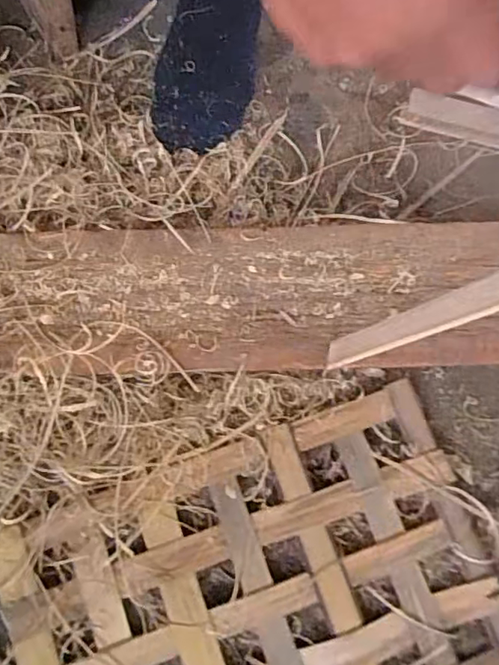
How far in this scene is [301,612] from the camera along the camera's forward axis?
0.433 m

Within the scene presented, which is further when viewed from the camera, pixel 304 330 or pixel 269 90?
pixel 269 90

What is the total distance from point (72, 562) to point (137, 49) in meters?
0.445

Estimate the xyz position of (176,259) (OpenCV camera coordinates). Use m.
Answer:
(-0.059, -0.058, 0.409)

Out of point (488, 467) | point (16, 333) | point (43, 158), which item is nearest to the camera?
point (16, 333)

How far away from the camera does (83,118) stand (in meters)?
0.453

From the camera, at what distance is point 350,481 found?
17.79 inches

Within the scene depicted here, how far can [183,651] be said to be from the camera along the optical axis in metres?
0.418

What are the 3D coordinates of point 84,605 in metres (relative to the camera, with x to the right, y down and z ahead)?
(-0.124, 0.197, 0.404)

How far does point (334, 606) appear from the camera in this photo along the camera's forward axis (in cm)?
43.7

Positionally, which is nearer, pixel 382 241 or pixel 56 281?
pixel 56 281

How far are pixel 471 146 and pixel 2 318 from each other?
0.436 meters

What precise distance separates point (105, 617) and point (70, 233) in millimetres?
285

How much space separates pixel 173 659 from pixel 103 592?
69 millimetres

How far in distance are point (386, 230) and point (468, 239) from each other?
0.209ft

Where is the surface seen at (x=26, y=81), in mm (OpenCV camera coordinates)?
(-205, -232, 445)

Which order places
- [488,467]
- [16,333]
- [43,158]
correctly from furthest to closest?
[488,467] > [43,158] > [16,333]

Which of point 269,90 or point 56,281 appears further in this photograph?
point 269,90

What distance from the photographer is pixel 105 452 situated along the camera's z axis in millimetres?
402

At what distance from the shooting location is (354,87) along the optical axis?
50.9 cm

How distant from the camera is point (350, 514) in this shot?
0.451 meters

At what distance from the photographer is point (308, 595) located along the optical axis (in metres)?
0.434

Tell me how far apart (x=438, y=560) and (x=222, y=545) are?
0.164 meters
